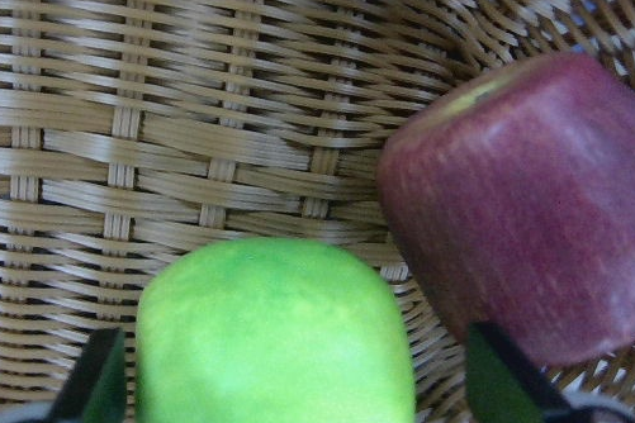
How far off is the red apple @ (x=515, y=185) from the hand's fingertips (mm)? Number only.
71
